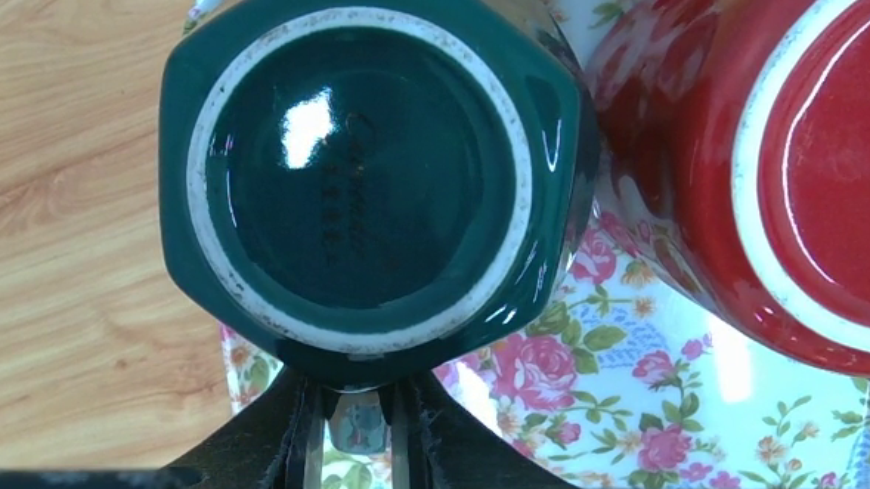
(1) If the dark green mug at (378, 127) were turned to face the red mug at (786, 76), would it be facing to the left or right in the photo?
Solution: right
(2) Between the claim that the dark green mug at (378, 127) is further left than the red mug at (786, 76) and the claim that the red mug at (786, 76) is further left than the dark green mug at (378, 127), which is correct, the first claim or the second claim?
Solution: the first claim
